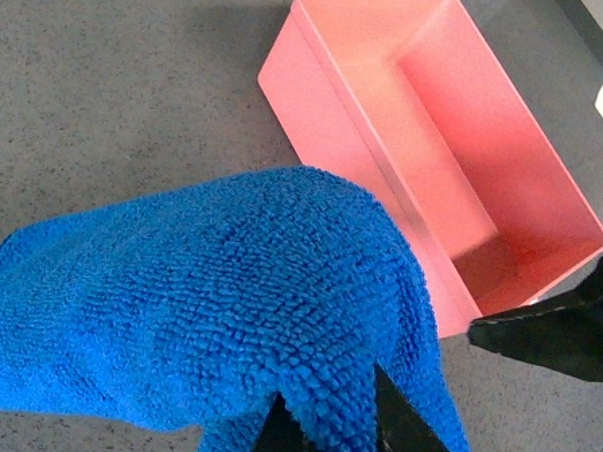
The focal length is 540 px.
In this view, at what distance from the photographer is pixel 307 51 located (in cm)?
47.4

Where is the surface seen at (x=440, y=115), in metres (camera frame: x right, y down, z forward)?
(0.164, -0.130, 0.651)

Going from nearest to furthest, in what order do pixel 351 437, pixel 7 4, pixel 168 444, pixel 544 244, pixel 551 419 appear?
pixel 351 437 → pixel 168 444 → pixel 7 4 → pixel 551 419 → pixel 544 244

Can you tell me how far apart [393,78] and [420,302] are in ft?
1.92

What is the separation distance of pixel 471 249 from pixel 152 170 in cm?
34.7

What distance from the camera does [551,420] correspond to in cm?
53.7

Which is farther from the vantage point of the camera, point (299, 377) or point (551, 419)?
point (551, 419)

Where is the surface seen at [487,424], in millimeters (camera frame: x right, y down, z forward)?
(173, 184, 493)

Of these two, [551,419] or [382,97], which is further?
[382,97]

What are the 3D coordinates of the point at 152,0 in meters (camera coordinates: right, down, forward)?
(-0.145, -0.219, 0.529)

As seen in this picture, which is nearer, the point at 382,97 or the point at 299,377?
the point at 299,377

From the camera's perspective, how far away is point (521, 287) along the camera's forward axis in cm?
54.9

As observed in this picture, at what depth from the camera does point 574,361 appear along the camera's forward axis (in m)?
0.26

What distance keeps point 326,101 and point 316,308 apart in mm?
403

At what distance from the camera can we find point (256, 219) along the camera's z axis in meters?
0.11

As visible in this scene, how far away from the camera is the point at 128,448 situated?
33.3 cm

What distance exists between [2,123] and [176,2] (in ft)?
0.77

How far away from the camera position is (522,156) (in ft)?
1.93

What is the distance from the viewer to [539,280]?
1.762ft

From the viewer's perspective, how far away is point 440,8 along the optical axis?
0.61m

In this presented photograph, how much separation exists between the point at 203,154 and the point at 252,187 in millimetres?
356

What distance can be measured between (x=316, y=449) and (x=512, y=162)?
582mm

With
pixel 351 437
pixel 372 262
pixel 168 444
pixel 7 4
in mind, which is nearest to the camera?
pixel 351 437
